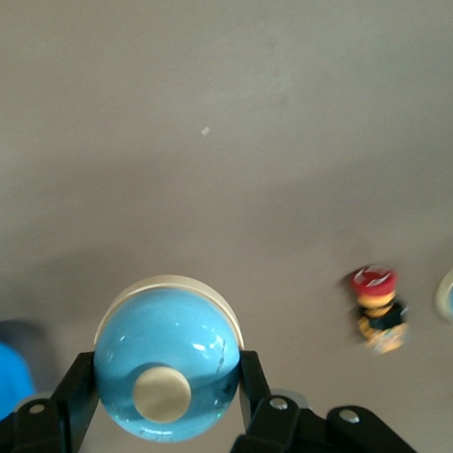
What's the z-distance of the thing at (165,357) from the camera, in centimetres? Approximately 13.1 cm
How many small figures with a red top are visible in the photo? There is one small figure with a red top.
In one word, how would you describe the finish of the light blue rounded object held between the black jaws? Glossy
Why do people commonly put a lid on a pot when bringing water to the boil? A lid traps heat, so the water boils sooner.
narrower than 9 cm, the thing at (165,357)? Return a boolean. True
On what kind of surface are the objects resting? A plain greyish surface
